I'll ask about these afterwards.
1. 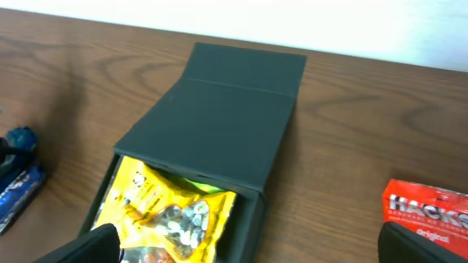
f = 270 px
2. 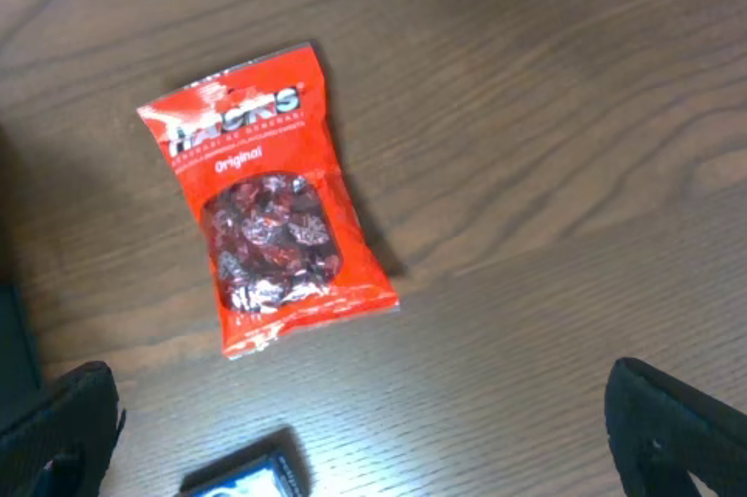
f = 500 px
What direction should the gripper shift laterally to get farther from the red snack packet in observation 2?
right
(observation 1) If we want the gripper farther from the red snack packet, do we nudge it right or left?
left
